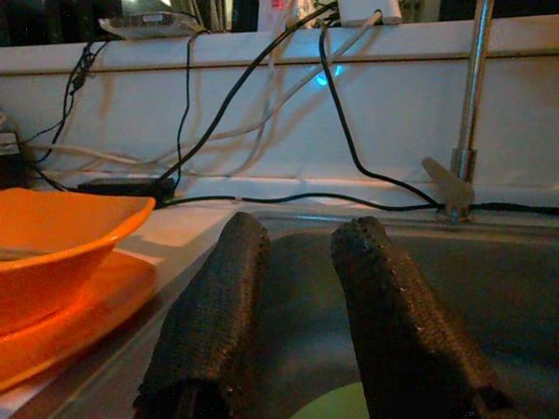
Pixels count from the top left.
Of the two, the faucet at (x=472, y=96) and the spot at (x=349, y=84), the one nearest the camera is the faucet at (x=472, y=96).
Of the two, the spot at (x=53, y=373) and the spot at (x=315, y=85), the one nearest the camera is the spot at (x=53, y=373).
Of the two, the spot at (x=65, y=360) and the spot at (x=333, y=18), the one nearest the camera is the spot at (x=65, y=360).
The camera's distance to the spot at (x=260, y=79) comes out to 47.0cm.
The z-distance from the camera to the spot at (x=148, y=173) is 54.0cm.
